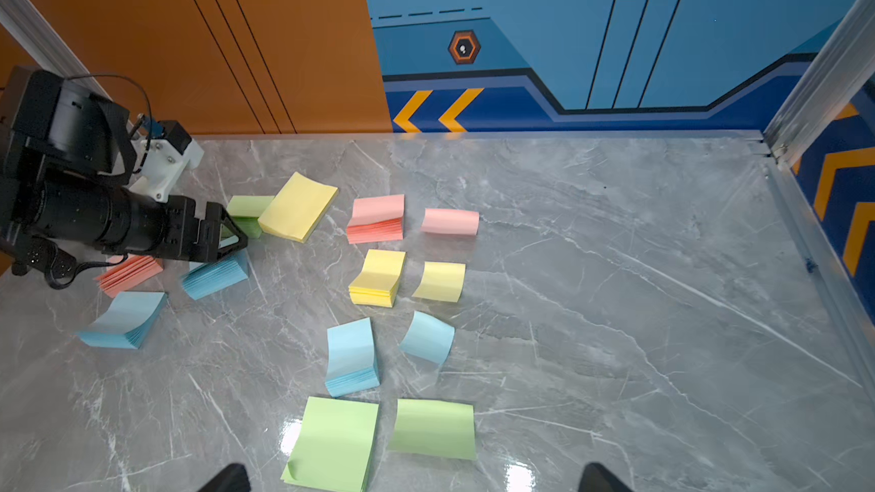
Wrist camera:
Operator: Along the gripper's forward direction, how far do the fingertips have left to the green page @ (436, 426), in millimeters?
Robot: 180
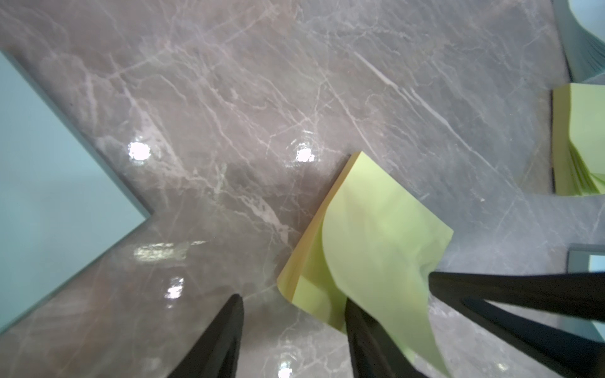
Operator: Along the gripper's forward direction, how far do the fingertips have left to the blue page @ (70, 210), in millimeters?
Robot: 6
